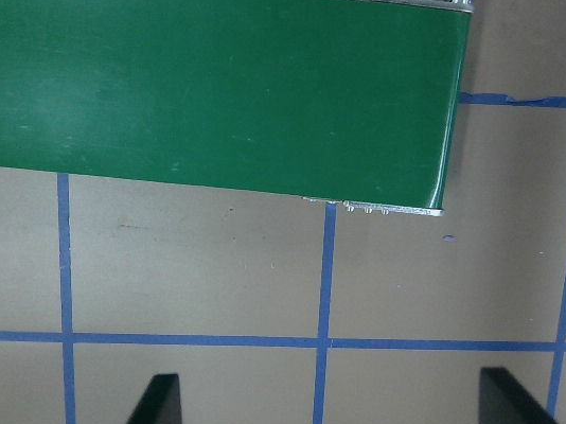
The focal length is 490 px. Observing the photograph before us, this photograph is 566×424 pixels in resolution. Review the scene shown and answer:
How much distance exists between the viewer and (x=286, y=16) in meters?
0.357

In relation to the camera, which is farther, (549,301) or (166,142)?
(549,301)

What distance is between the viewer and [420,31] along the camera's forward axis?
14.19 inches

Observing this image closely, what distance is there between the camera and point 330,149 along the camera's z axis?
0.377m

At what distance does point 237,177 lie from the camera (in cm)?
37.8

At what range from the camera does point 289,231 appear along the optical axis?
18.12 inches

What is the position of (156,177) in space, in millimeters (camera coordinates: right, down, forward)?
(-97, -27, 377)

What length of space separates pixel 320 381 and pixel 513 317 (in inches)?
7.93

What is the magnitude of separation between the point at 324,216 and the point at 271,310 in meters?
0.105

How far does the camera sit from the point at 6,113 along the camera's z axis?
36.9 cm

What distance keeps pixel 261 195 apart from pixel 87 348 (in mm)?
225

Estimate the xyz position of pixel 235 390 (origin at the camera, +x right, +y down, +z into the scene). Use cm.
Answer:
(-4.7, 17.7, 49.3)

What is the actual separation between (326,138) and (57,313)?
306 mm

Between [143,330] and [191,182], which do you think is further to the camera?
[143,330]

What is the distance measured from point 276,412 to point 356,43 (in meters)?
0.360

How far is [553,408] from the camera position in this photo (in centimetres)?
50.5

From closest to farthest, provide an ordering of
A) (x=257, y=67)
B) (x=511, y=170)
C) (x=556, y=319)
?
(x=257, y=67)
(x=511, y=170)
(x=556, y=319)

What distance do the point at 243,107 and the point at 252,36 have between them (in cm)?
5.3

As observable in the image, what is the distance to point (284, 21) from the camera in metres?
0.358

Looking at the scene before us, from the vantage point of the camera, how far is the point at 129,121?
37.1cm

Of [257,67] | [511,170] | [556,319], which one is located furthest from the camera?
[556,319]

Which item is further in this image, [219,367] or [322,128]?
[219,367]

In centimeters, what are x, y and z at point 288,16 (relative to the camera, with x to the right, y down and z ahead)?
(0.4, -14.5, 35.7)
